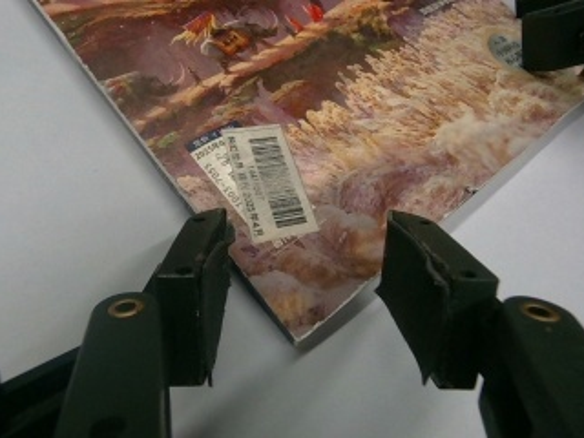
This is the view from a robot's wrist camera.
Compared with the magazine at x=338, y=110, is the barcode sticker at x=269, y=179 closer to the camera? Write 1 for yes and 0 for no.
=> 1
I need to know if the surface at x=177, y=247 is closer than 10cm to the camera. Write 1 for yes and 0 for no.
=> 1
Tell me the distance between the barcode sticker at x=269, y=179 and the magazine at x=338, y=110. Round it.
=> 4cm
Give an estimate of the distance between the surface at x=218, y=292 and the surface at x=323, y=333. Round it.
=> 4cm
